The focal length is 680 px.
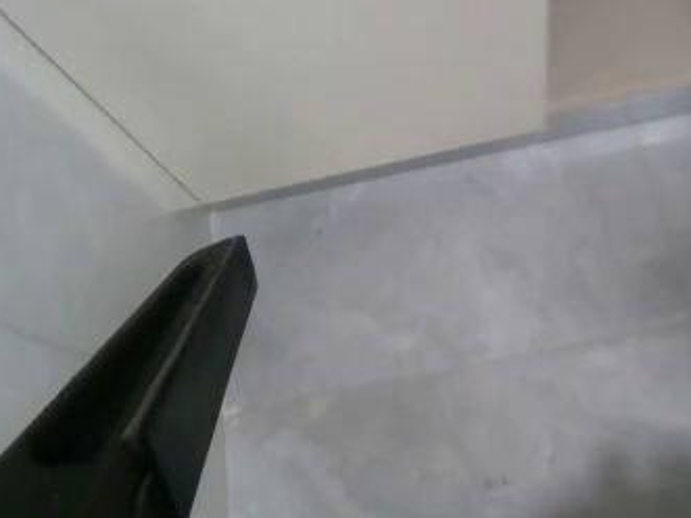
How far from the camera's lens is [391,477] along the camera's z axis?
0.714 m

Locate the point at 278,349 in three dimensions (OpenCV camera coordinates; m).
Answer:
(-0.073, 0.104, 0.796)

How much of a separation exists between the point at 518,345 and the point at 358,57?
350mm

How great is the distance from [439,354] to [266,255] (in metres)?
0.243

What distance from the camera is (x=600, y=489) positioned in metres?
0.657

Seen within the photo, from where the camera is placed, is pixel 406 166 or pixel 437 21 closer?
pixel 437 21

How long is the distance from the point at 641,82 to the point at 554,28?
111 millimetres

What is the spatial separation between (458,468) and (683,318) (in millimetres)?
292

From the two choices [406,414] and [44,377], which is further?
[406,414]

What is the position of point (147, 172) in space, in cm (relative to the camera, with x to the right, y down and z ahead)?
(-18.7, -8.3, 70.0)

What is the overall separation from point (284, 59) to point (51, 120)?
7.67 inches

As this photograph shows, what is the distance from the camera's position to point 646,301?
2.315 feet

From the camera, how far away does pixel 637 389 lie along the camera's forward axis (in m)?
0.678

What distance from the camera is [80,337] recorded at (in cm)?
58.1

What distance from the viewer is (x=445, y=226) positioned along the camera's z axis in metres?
0.799

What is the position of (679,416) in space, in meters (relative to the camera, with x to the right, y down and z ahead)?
(0.346, 0.164, 0.659)

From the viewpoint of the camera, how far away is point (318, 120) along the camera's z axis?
0.651 metres

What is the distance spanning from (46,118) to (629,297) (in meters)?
0.579

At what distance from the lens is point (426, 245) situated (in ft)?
2.614

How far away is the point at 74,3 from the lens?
49.1cm
